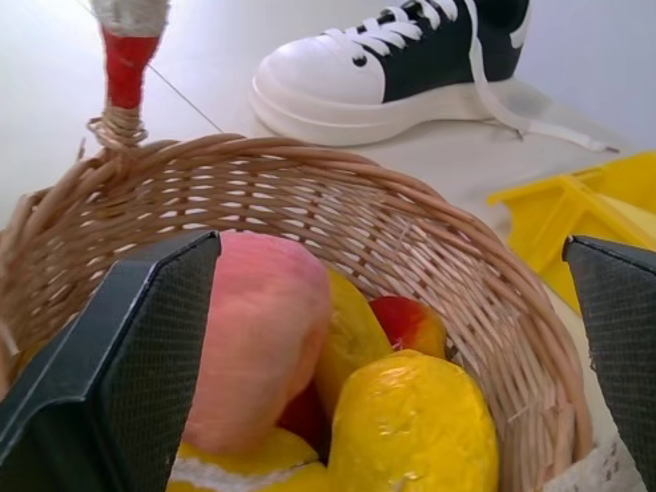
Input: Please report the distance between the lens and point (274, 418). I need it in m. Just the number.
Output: 0.17
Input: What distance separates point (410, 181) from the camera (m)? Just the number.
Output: 0.24
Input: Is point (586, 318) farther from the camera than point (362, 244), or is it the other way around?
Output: point (362, 244)
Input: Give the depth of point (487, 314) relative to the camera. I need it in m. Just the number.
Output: 0.22
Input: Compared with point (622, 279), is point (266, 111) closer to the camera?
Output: No.
